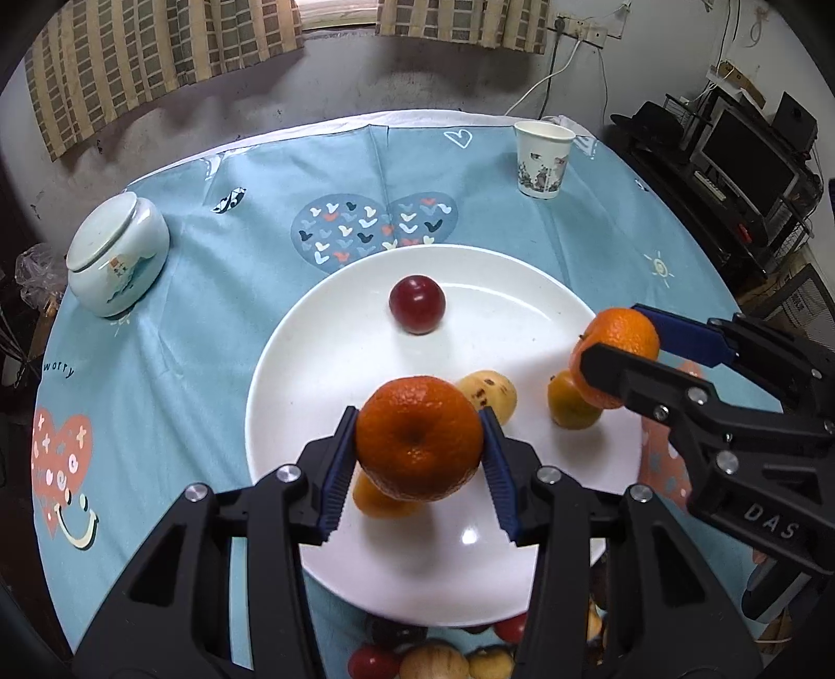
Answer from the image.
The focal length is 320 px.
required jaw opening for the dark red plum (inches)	1.5
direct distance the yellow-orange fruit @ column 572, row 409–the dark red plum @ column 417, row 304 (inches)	4.7
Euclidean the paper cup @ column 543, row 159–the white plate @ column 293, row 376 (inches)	12.7
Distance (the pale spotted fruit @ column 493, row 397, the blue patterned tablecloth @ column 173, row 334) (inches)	10.3
